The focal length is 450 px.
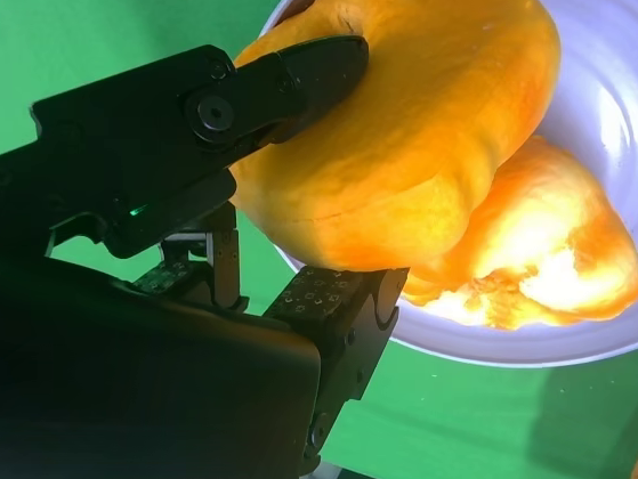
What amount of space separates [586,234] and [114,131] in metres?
0.13

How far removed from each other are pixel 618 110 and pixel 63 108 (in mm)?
166

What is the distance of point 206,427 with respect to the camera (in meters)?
0.06

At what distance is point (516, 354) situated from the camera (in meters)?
0.21

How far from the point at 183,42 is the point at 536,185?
16.7cm

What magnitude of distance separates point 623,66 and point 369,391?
0.848 ft

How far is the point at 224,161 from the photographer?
0.08 meters

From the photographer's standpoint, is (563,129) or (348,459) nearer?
(563,129)

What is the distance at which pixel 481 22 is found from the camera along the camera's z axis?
0.321 feet

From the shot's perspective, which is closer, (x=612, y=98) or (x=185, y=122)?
(x=185, y=122)

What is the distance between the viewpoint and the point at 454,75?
0.10m

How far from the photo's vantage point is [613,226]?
0.439 ft

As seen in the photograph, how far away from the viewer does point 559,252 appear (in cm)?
13.4

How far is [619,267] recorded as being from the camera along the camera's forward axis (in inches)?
5.13

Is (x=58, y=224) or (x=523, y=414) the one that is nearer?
(x=58, y=224)

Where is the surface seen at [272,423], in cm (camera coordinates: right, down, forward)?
(-0.7, 2.9, 6.9)

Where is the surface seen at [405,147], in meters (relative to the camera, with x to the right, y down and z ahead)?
(0.017, -0.018, 0.087)

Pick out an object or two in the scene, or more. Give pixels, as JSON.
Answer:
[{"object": "orange bread roll", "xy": [414, 121]}]
